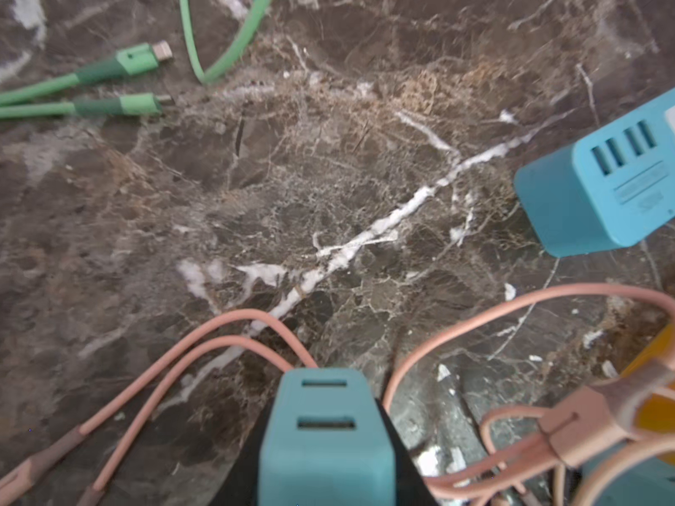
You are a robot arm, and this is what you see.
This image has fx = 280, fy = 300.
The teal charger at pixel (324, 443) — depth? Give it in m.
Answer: 0.056 metres
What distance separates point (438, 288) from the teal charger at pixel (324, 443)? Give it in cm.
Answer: 10.1 centimetres
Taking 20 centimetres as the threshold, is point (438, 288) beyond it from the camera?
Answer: no
